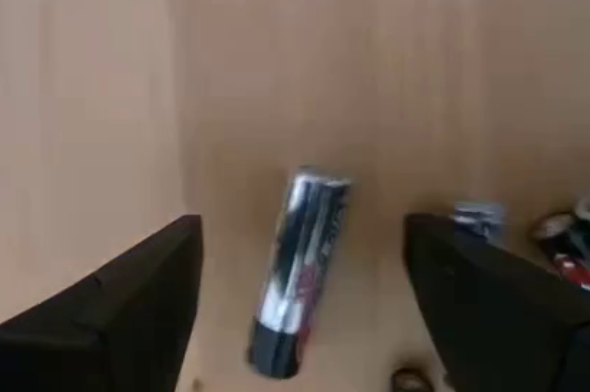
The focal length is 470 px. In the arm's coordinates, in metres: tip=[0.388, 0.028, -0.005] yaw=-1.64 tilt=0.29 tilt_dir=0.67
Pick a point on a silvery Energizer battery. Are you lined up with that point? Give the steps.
Silvery Energizer battery: pixel (316, 196)
Spot straight below the gripper: (316, 234)
Offset right in the image ~ 0.000 m
Offset up in the image ~ 0.011 m
Image right, in the arm's axes = (cos(yaw), sin(yaw)) = (cos(-1.64), sin(-1.64)) = (-0.069, -0.998)
Image up, in the arm's axes = (-sin(yaw), cos(yaw)) = (0.998, -0.069)
Move = offset right * image right + offset up * image up = 0.000 * (-0.069, -0.998) + 0.011 * (0.998, -0.069) = (0.011, -0.001) m
Target = tip + move = (0.388, 0.028) + (0.011, -0.001) = (0.399, 0.027) m
Length of the move = sqrt(0.011**2 + (-0.001)**2) = 0.011 m
Lined up (within 0.02 m)? 0.011 < 0.02, so yes
